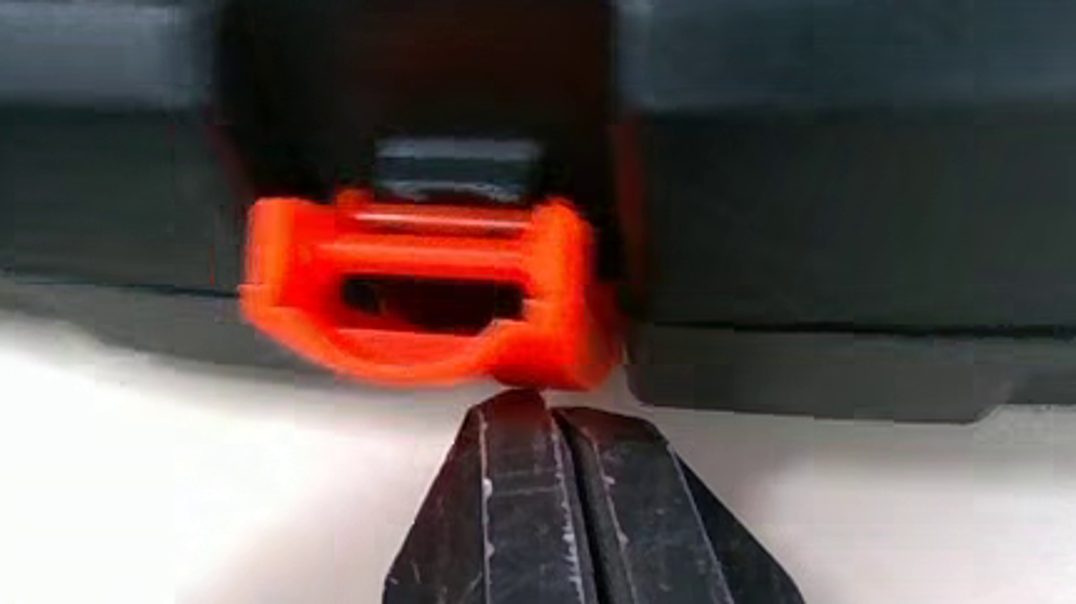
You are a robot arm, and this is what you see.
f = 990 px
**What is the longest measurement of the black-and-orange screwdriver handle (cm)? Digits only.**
3.2

